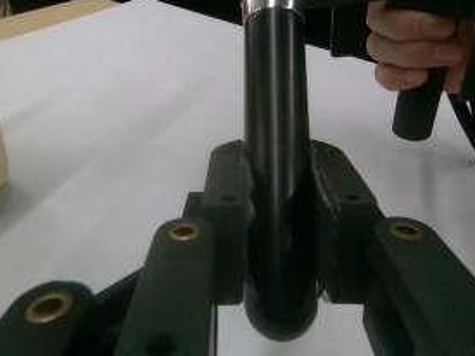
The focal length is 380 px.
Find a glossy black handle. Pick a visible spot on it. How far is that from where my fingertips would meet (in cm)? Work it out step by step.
Where the fingertips would meet: pixel (270, 173), depth ≈ 11.4 cm
Glossy black handle: pixel (417, 101), depth ≈ 21.8 cm
Forward = object depth − fingertip depth = 21.8 − 11.4 = 10.4 cm
Right of the fingertips ≈ 9.4 cm
Down from the fingertips ≈ -3.5 cm
Distance = √(forward² + right² + down²) = √(10.4² + 9.4² + (-3.5)²) = 14.4 cm
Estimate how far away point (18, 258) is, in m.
0.199
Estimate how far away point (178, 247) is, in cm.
6.5
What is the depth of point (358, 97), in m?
0.422
